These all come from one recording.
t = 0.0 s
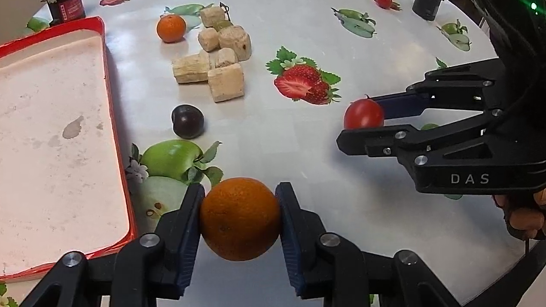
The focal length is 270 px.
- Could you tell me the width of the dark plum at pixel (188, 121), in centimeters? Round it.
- ~3 centimeters.
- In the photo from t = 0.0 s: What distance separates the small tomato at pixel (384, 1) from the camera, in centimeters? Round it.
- ~42 centimeters.
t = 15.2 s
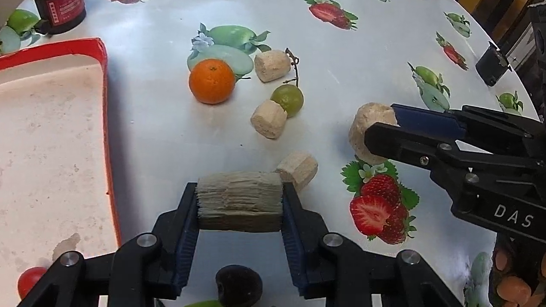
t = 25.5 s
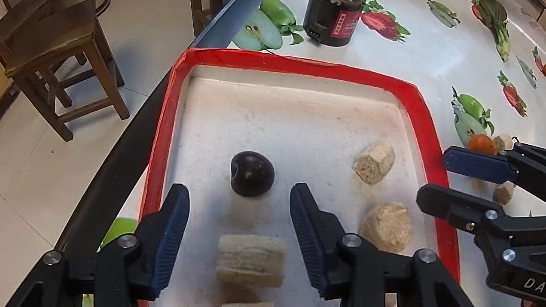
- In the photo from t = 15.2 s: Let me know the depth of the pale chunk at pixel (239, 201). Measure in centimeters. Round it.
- ~11 centimeters.
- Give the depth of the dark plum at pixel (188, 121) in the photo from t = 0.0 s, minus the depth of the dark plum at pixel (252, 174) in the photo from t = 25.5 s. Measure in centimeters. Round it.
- 6 centimeters.
